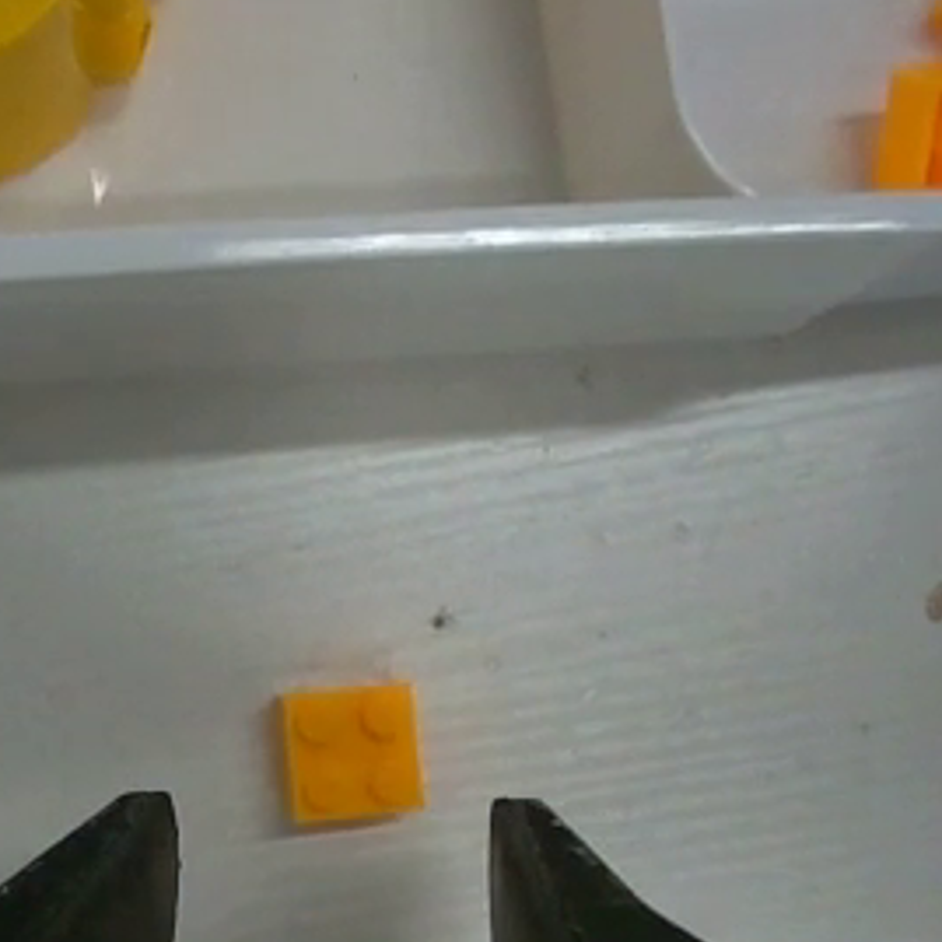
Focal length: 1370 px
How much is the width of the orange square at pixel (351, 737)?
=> 16 millimetres
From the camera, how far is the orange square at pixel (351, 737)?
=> 173 millimetres
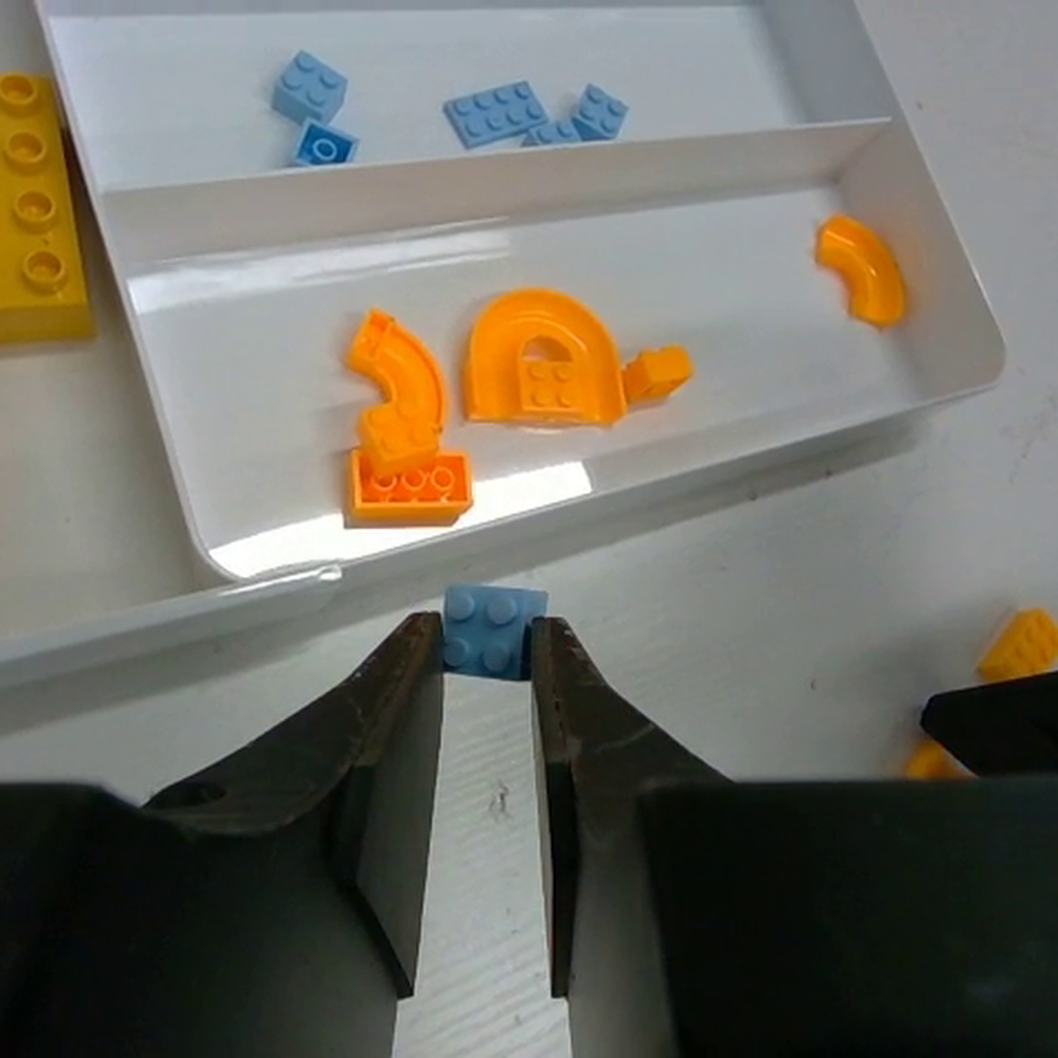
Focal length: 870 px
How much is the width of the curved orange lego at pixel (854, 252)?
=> 21 millimetres
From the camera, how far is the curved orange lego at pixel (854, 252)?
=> 311 millimetres
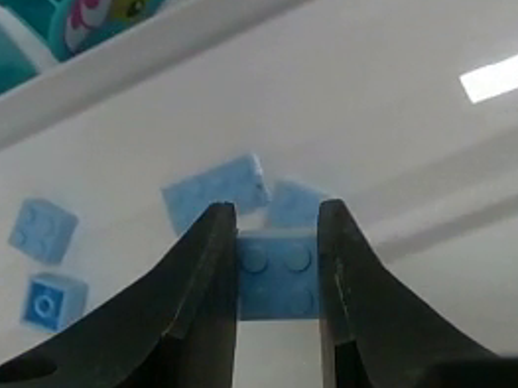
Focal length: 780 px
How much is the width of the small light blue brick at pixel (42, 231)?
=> 17 millimetres
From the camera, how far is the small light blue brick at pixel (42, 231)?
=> 247 millimetres
